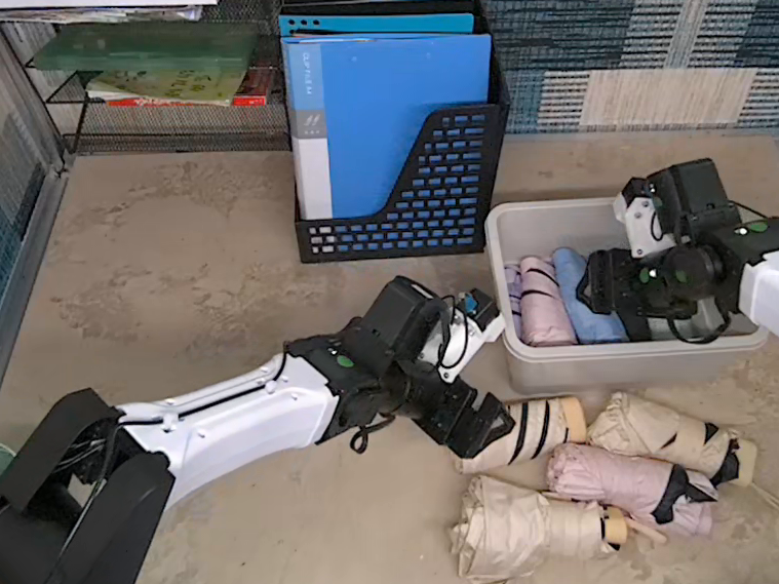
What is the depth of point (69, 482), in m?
0.515
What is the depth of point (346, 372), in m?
0.654
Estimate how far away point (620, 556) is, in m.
0.832
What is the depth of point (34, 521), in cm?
46.9
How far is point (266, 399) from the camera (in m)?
0.573
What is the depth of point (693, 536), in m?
0.829
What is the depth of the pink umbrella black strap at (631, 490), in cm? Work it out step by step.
Edge pixels: (545, 471), (717, 509)
Actual size ≈ 18.5 cm
Size in the image = √((717 − 545)² + (509 − 471)²) = 176 px
Focal length ≈ 780 px
Distance from the camera = focal length × actual size ÷ size in the image = 780 × 18.5 ÷ 176 = 82.0 cm
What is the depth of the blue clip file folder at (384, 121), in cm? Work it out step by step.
Edge pixels: (384, 32), (384, 210)
Actual size ≈ 22.6 cm
Size in the image = 210 − 32 = 178 px
Distance from the camera = focal length × actual size ÷ size in the image = 780 × 22.6 ÷ 178 = 99.0 cm
